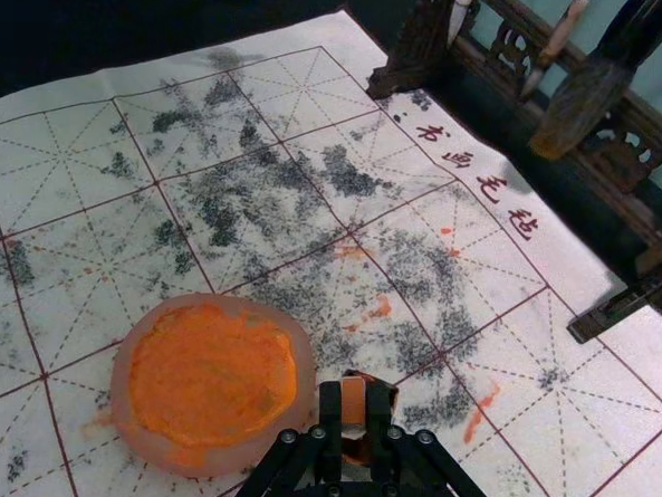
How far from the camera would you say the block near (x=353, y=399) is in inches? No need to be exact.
Approximately 6 inches.
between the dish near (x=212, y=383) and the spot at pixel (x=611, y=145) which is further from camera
My answer is the spot at pixel (x=611, y=145).
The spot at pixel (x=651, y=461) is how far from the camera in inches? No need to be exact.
9 inches or so.
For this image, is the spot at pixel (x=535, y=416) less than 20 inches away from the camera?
Yep.
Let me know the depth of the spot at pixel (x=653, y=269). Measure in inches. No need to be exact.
Estimated at 10 inches.
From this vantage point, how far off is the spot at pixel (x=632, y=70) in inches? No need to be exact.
About 9 inches from the camera.
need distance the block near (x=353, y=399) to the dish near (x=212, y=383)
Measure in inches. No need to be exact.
roughly 4 inches
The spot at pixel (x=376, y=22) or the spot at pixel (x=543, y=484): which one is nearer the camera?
That's the spot at pixel (x=543, y=484).
